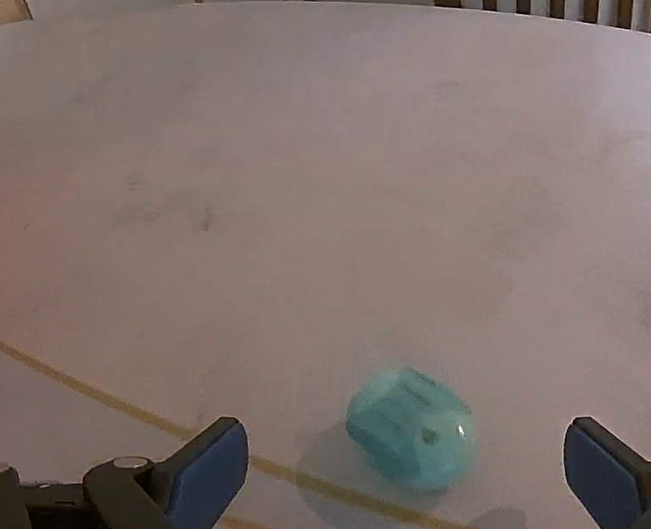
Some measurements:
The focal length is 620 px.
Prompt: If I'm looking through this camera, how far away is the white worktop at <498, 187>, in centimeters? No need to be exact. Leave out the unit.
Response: 25

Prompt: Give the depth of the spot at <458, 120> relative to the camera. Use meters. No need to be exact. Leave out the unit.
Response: 0.28

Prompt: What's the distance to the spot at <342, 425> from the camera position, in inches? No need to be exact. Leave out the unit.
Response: 8

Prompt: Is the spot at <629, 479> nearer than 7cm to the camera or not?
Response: No

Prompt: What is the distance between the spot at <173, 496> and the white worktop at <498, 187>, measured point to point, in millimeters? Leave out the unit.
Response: 194

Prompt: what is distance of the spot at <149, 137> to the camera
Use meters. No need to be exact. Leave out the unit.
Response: 0.34

